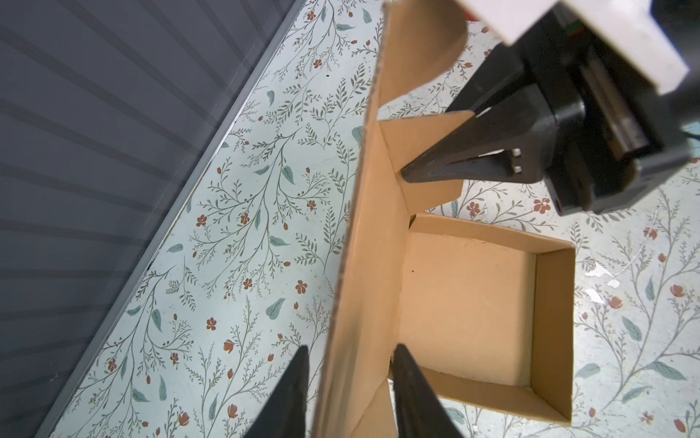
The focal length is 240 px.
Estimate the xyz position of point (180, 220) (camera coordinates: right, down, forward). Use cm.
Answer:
(-27.2, 0.2, 39.3)

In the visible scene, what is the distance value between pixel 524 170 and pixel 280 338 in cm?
32.0

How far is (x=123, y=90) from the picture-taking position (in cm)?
30.6

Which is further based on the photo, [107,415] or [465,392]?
[107,415]

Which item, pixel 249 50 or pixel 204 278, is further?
pixel 249 50

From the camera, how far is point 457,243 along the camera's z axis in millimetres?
286

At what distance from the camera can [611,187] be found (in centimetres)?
10.8

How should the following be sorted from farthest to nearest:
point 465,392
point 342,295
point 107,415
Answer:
point 107,415, point 465,392, point 342,295

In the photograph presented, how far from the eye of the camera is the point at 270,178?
1.234ft

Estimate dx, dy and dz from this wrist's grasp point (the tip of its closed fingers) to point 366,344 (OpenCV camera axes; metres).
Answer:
(0.010, 0.014, 0.043)

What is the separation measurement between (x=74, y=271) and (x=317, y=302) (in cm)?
35.0

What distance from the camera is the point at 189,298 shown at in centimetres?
36.4

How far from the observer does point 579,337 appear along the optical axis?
261mm

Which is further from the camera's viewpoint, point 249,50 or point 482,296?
point 249,50

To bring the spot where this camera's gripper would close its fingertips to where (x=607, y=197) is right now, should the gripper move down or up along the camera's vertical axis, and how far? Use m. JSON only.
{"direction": "up", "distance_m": 0.060}

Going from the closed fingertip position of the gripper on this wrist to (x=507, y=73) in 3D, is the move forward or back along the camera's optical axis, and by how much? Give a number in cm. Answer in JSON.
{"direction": "forward", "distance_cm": 1.8}

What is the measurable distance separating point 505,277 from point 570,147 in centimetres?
19.3

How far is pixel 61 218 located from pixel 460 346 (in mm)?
504

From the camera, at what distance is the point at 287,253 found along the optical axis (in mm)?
347

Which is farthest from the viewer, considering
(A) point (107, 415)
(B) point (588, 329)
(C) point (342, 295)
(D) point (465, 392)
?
(A) point (107, 415)

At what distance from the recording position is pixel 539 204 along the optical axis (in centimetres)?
29.4

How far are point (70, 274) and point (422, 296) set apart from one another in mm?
480

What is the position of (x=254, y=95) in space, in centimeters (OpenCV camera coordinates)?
(-16.0, -19.4, 41.1)

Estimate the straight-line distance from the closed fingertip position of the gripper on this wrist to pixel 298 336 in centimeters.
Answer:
25.5

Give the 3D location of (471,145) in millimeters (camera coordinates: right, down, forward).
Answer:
(61, -35, 123)

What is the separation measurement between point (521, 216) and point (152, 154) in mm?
514

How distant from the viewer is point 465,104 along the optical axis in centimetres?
12.8
